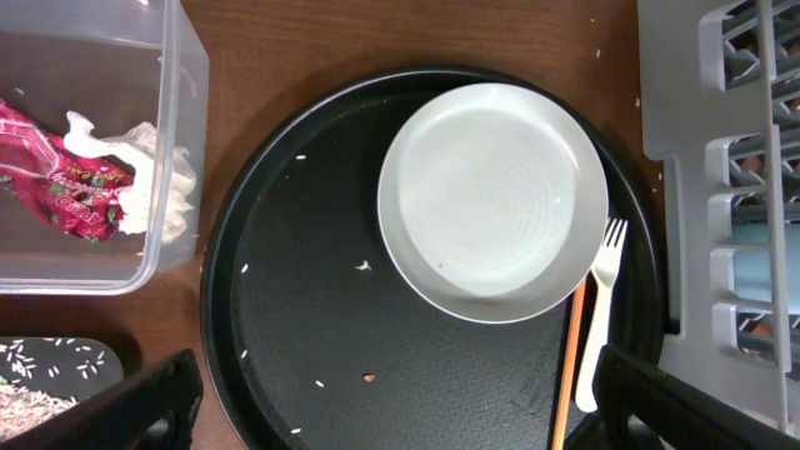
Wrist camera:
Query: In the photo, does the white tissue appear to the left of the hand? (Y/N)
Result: Y
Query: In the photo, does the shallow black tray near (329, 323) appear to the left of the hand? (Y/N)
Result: Y
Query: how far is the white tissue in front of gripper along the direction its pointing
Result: roughly 196 millimeters
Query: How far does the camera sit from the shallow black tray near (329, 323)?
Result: roughly 313 millimeters
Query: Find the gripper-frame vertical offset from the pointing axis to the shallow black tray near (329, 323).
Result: 133 millimeters down
